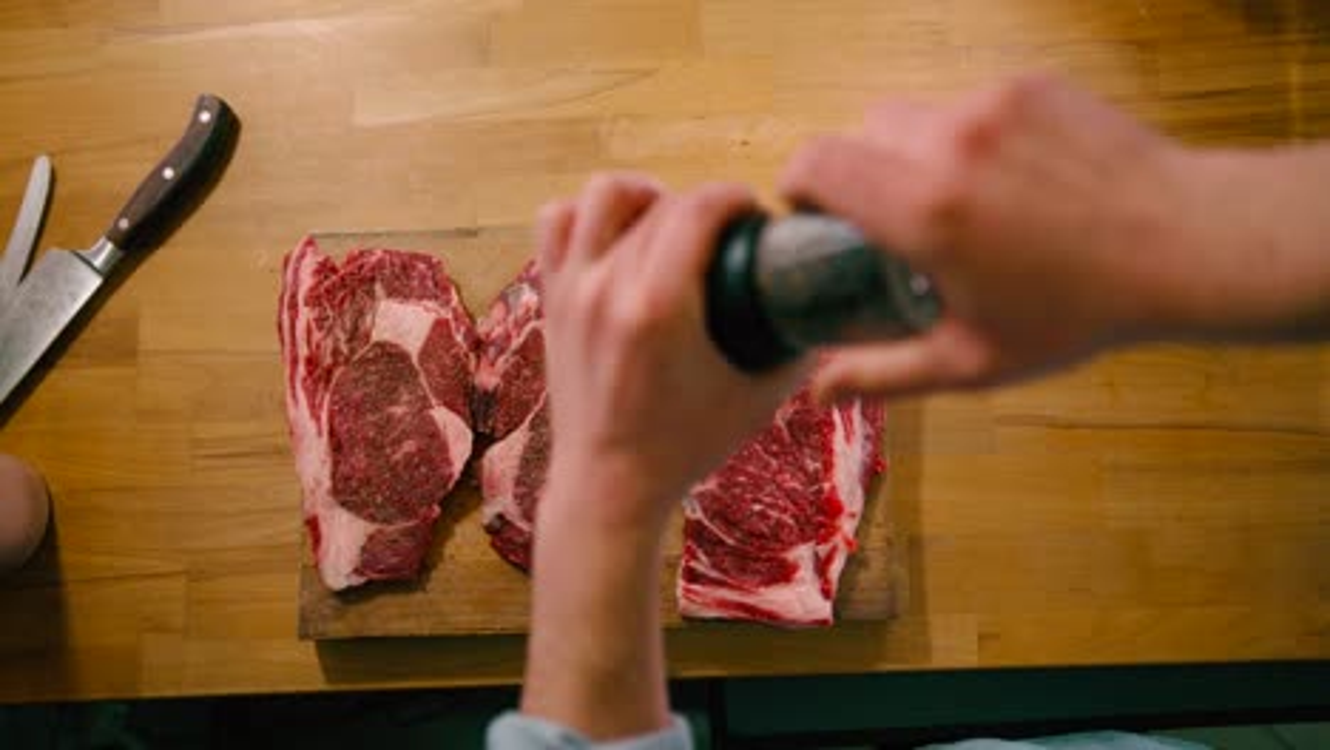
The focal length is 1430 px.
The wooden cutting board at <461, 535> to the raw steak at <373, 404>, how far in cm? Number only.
9.8
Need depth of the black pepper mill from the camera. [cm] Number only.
46.3
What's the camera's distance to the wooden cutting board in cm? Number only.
87.8
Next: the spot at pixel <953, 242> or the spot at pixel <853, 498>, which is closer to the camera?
spot at pixel <953, 242>
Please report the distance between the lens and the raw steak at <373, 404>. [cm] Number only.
88.8
